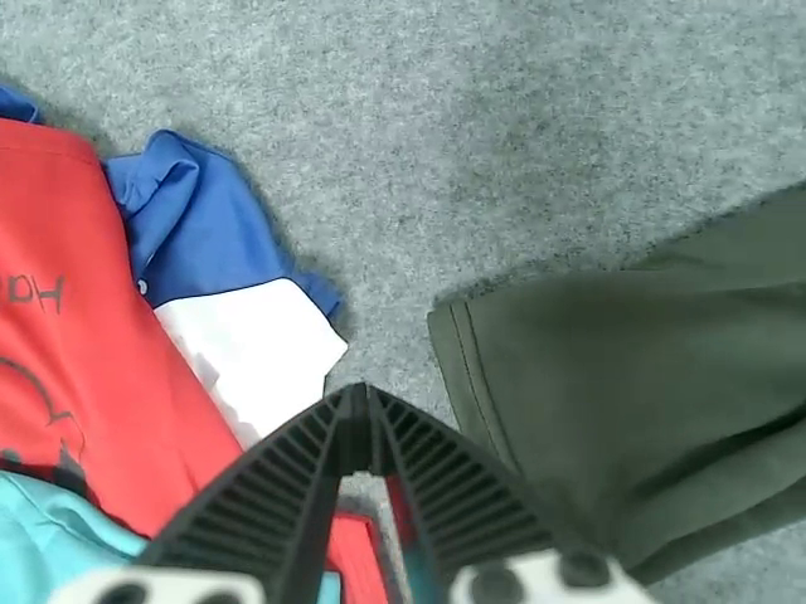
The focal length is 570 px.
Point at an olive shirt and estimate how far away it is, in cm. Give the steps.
Pixel: (630, 379)
Endpoints: (620, 270), (712, 553)
Size in the image = √((712 − 620)² + (553 − 270)²) = 298 px
Physical size ≈ 13.4 cm
Distance = focal length × physical size / size in the image = 570 × 13.4 / 298 = 25.6 cm
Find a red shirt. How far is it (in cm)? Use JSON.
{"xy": [76, 327], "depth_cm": 23.9}
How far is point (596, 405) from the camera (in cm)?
26.4
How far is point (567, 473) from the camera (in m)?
0.265
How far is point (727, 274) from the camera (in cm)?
26.4
